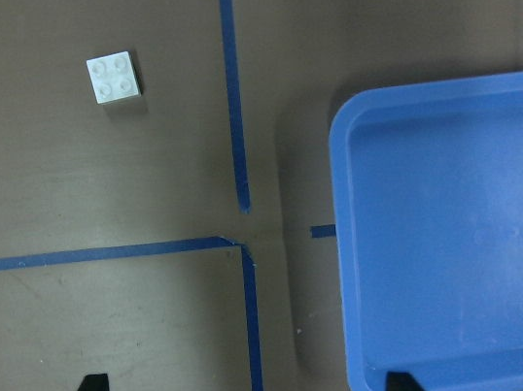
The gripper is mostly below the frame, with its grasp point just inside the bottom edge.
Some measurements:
Do I correct left or right to get aligned with the blue tray @ (427, 155)?
Options: left | right
Answer: right
If the hand keeps moving straight where it points, how far until the fingertips are level with the blue tray @ (427, 155)?
Options: 14 inches | 27 inches | 7 inches | 53 inches
Answer: 7 inches
Up or down, and how much, to bring the fingers in line with the blue tray @ (427, 155) in the wrist camera picture?
Options: 3 inches down | 3 inches up
Answer: 3 inches up
